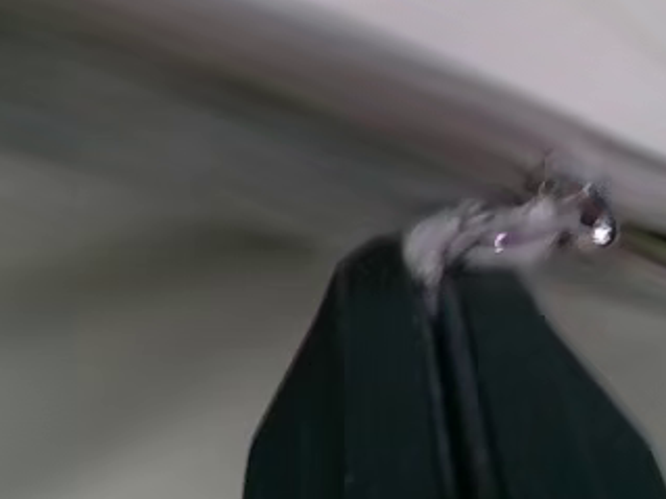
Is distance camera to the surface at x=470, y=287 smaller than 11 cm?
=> Yep.
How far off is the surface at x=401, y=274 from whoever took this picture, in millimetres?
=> 81 mm.
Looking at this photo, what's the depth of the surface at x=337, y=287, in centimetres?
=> 8.0 cm.
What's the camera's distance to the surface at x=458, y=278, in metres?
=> 0.079 m.
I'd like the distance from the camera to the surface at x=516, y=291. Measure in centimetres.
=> 7.7 cm.
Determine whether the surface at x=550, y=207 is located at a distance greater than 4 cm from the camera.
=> Yep.
